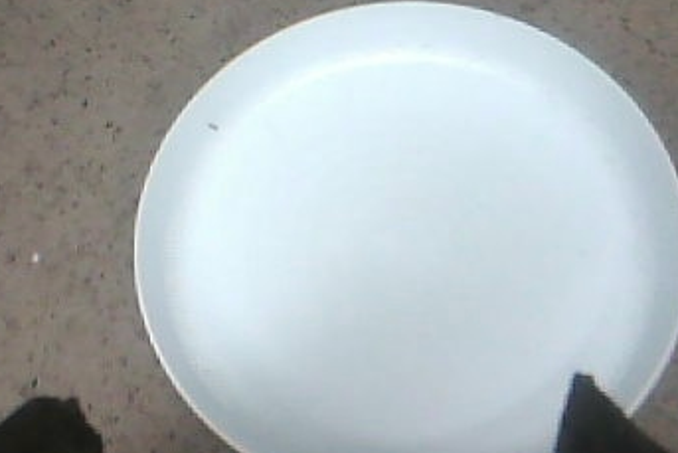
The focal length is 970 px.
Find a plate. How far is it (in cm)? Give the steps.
Location: (412, 214)
Opposite edges: (200, 415), (620, 89)
Apparent size = sqrt((620 - 200)^2 + (415 - 89)^2) = 532 px
True size ≈ 18.0 cm
Distance = focal length * true size / apparent size = 970 * 18.0 / 532 = 32.8 cm
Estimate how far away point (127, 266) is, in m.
0.342
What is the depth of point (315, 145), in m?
0.350
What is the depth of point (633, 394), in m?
0.300
